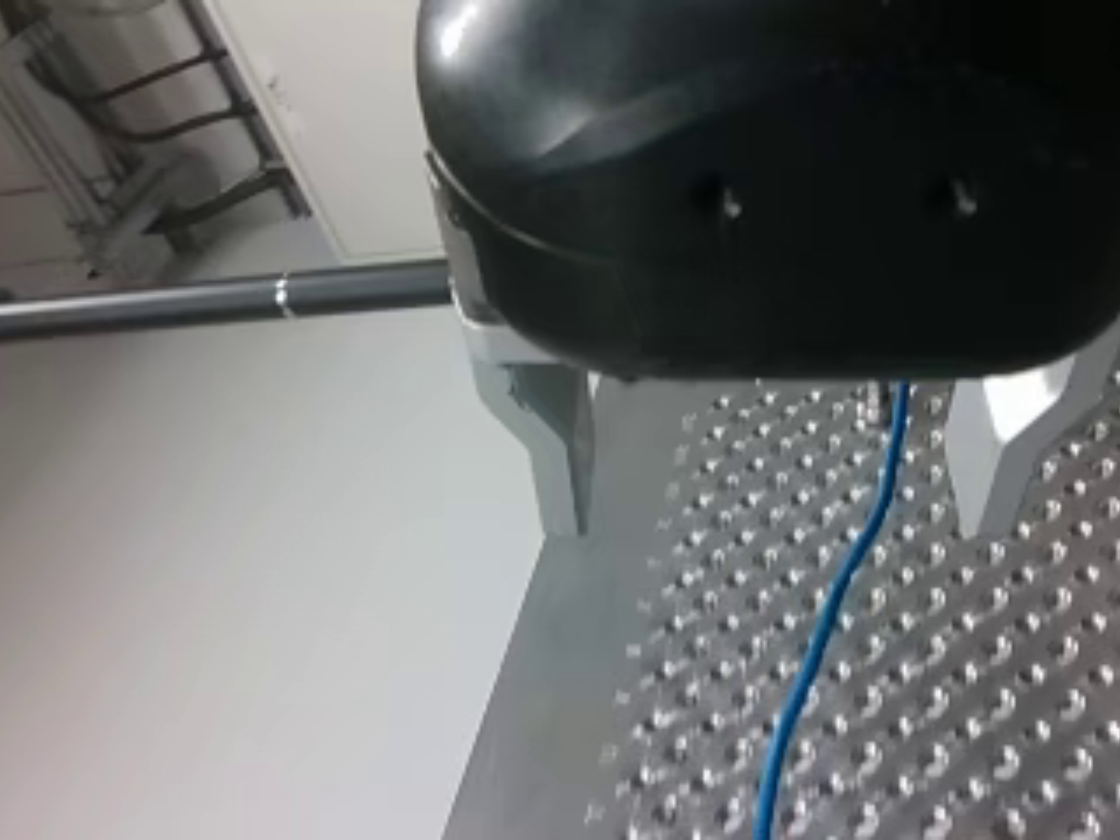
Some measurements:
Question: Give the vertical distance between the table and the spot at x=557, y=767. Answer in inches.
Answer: 0.0

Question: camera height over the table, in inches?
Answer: 11.5

